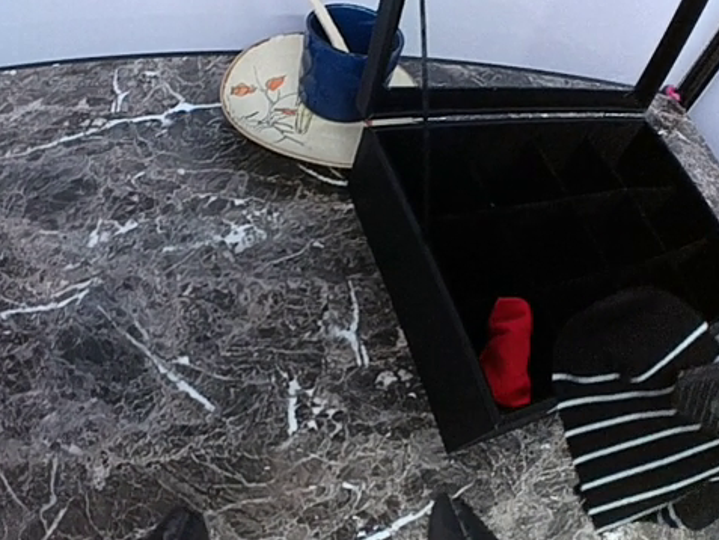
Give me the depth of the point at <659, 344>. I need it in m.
0.163

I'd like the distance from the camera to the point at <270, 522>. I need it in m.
0.300

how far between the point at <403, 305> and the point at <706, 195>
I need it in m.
0.506

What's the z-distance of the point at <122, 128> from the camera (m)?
0.438

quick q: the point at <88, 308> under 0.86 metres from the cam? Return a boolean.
True

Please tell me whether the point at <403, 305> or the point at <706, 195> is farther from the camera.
point at <706, 195>

